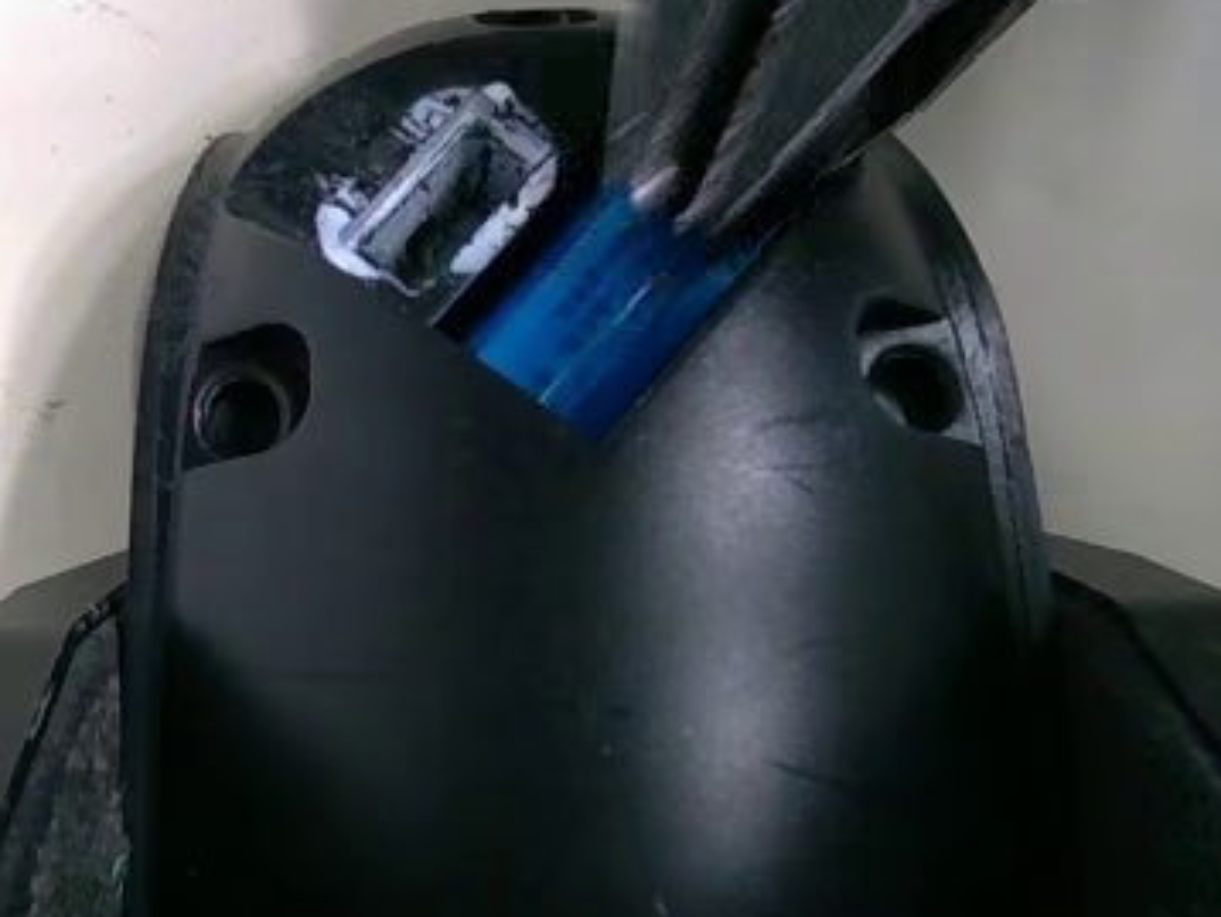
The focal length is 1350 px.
How much distance separates the camera from the receiver near (441, 192)?
a. 5.5 cm
b. 20.5 cm
c. 13.3 cm
d. 8.6 cm
-> d
How much distance separates the camera from the battery near (601, 298)?
a. 15.7 cm
b. 30.0 cm
c. 57.3 cm
d. 8.2 cm
-> d
Not the length, the width: how wide is the battery near (601, 298) (cm)?
-> 1.4 cm.
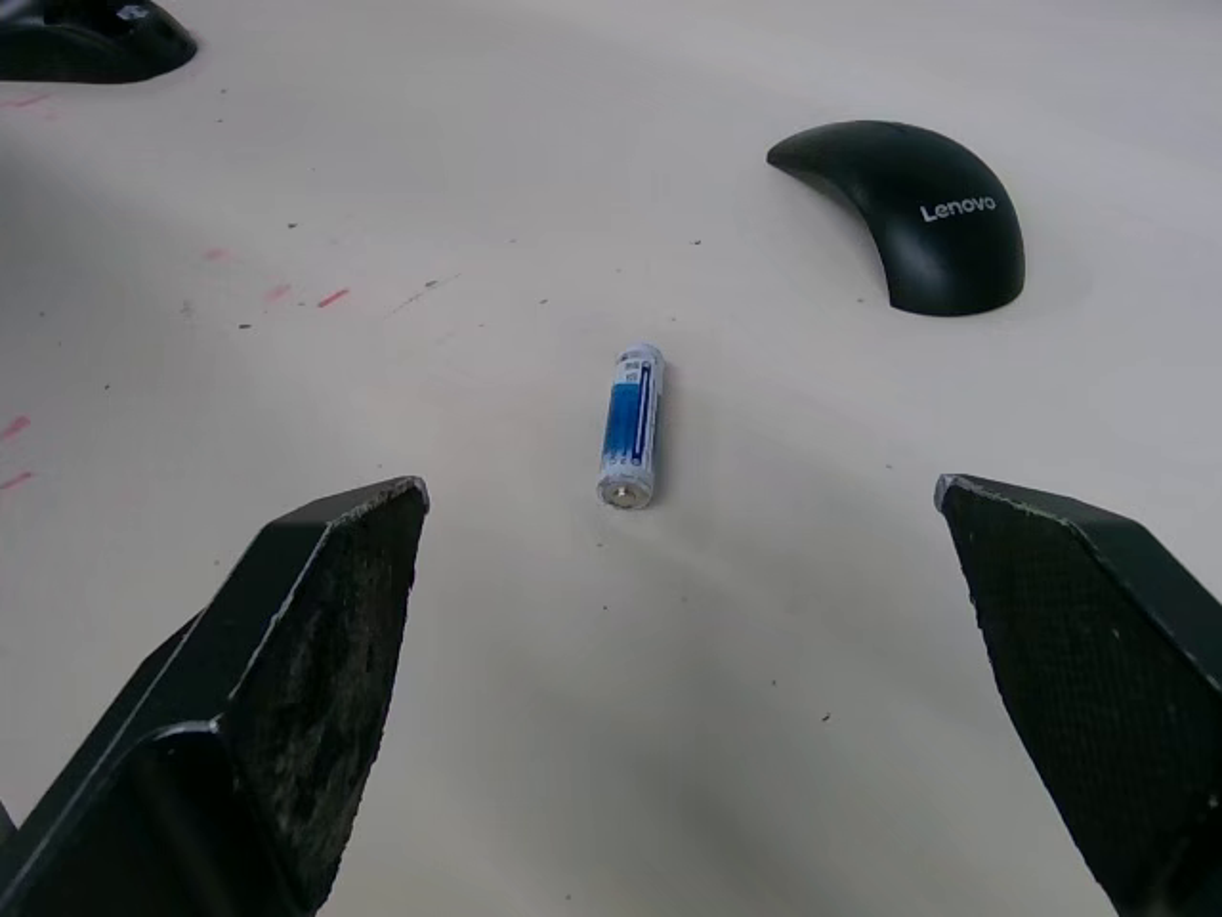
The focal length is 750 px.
How much distance separates the camera from the battery near (632, 425)?
a. 35.0 cm
b. 18.8 cm
-> b
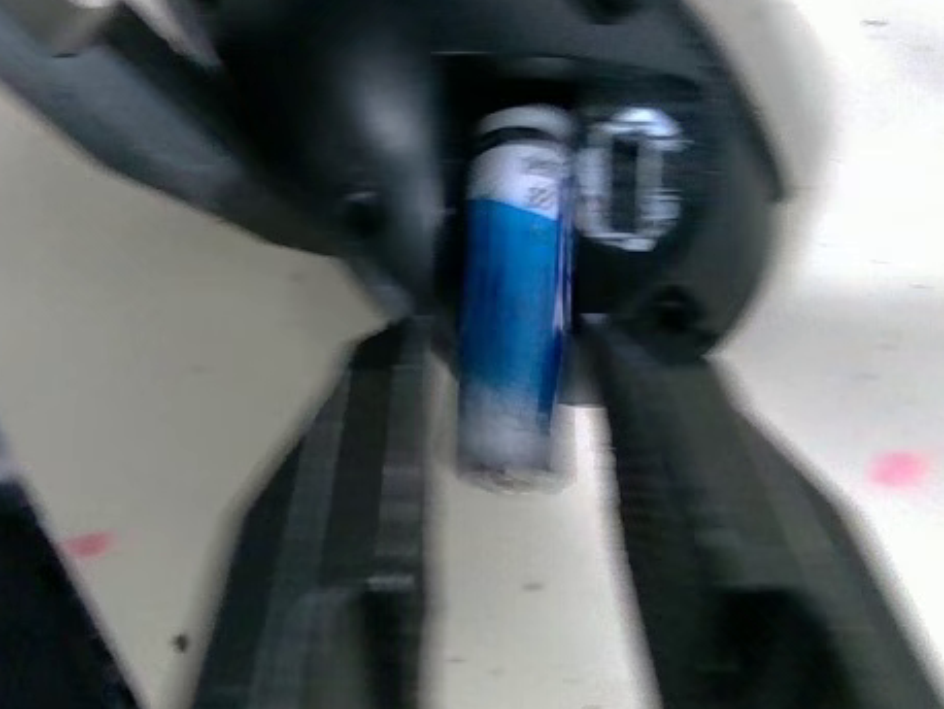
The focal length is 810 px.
How much distance separates the camera from the battery near (510, 318)?
a. 9.4 cm
b. 5.7 cm
-> a
